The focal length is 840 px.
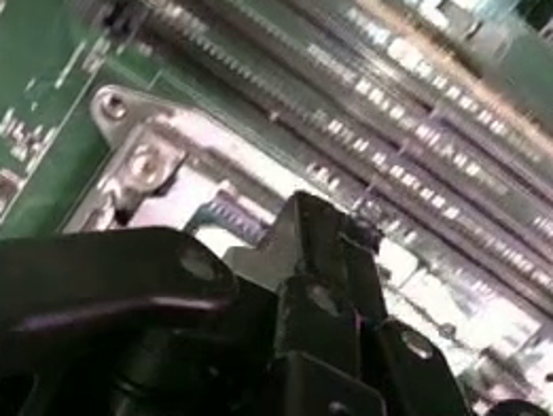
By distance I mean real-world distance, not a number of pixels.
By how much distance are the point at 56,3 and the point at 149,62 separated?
21mm

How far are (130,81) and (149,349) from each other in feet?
0.28

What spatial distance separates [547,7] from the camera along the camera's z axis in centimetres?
16.8

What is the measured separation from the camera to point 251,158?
18.2 centimetres

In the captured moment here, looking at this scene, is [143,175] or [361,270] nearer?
[361,270]

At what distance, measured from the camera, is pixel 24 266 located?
0.310 ft

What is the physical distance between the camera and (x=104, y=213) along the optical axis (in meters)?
0.18

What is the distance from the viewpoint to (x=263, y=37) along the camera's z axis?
0.560ft

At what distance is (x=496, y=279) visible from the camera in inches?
7.73

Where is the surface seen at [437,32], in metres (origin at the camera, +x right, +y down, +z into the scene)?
(0.032, -0.035, 0.173)

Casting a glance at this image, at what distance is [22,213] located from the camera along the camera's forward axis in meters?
0.19

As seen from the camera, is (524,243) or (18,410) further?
(524,243)

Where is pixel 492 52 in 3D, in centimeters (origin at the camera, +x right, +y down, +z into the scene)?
(4.4, -3.1, 17.6)

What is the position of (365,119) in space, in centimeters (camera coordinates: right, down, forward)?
(1.9, -1.8, 17.9)

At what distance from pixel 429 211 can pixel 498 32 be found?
0.131 ft

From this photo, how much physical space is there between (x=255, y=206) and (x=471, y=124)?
4.9cm

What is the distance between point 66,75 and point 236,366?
90mm

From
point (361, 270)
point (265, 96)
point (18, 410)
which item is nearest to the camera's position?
point (18, 410)

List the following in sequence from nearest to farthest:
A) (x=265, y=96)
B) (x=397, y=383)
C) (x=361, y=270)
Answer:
(x=397, y=383) < (x=361, y=270) < (x=265, y=96)

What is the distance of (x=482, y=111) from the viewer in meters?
0.18

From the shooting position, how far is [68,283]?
0.10 meters
